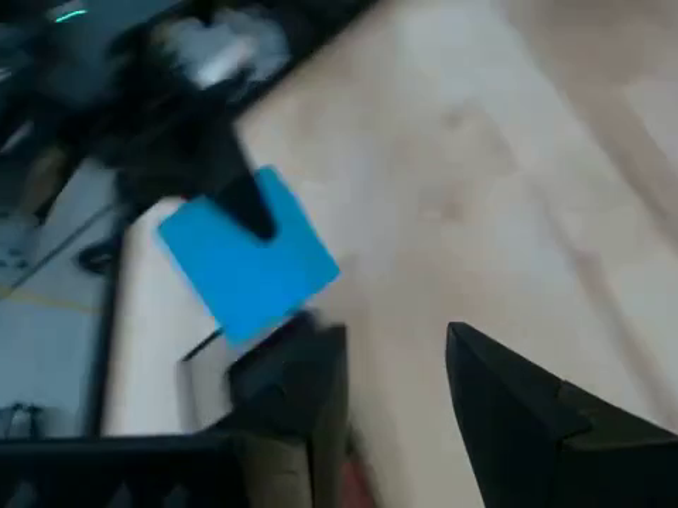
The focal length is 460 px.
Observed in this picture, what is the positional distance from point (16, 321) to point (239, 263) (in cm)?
361.5

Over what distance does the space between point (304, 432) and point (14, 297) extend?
13.085 ft

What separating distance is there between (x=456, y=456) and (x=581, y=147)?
20.6 centimetres

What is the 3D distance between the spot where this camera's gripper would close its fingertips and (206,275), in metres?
0.151

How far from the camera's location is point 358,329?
13.31 inches

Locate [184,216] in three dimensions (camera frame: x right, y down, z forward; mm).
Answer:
(-80, -19, 239)

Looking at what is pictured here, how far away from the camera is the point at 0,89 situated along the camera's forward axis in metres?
0.196

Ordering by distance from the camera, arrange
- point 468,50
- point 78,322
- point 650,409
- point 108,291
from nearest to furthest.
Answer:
point 650,409 < point 468,50 < point 108,291 < point 78,322

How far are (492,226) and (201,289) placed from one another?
18.9cm

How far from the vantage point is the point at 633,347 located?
0.226m

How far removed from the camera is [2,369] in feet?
9.621

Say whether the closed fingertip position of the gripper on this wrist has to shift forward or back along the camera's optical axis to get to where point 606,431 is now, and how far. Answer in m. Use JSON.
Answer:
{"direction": "back", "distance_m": 0.052}

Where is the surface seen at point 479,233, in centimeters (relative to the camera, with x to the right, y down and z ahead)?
(9.5, -1.4, 30.7)

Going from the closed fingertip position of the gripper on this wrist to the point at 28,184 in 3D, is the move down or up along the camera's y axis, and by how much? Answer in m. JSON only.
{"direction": "up", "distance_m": 0.052}

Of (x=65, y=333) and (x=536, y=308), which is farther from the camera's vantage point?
(x=65, y=333)

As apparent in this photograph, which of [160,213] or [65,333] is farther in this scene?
[65,333]

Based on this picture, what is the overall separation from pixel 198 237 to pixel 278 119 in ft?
1.043

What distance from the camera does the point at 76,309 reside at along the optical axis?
2.608 m

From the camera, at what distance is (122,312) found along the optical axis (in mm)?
568

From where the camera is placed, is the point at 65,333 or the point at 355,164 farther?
the point at 65,333

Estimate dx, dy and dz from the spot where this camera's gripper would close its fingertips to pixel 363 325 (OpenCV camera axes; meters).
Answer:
(0.005, 0.032, 0.228)

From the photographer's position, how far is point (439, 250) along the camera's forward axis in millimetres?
321

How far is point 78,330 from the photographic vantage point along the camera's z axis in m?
2.499

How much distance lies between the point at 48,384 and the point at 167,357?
8.190ft

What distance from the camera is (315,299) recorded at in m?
0.376

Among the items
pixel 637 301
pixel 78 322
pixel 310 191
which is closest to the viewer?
pixel 637 301

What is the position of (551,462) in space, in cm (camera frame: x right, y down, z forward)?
(2.9, 2.8, 6.0)
